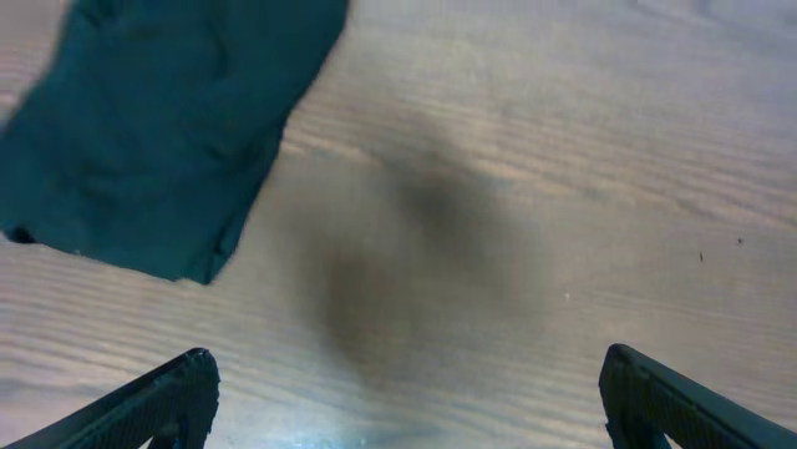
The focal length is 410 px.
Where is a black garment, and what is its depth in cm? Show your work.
Location: (163, 125)
Endpoints: (54, 59), (271, 165)
Apparent span = √((271 - 54)² + (165 - 59)²) = 242 px
Real span ≈ 16.8 cm
Depth = focal length · real span / apparent span = 410 · 16.8 / 242 = 28.5 cm
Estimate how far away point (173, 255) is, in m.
0.26
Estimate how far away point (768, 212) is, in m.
0.33
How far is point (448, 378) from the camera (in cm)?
26.6
